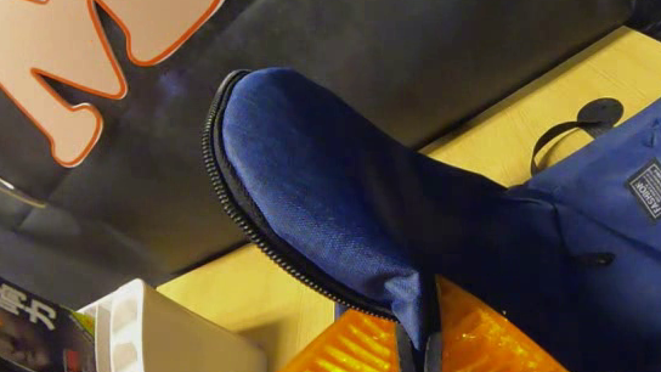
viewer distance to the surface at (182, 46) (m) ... 0.12
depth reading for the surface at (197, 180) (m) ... 0.18
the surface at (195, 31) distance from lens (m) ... 0.12
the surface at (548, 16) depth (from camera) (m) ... 0.12
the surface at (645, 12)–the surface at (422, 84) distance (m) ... 0.12
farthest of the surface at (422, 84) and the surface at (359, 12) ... surface at (422, 84)
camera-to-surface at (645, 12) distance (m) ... 0.11
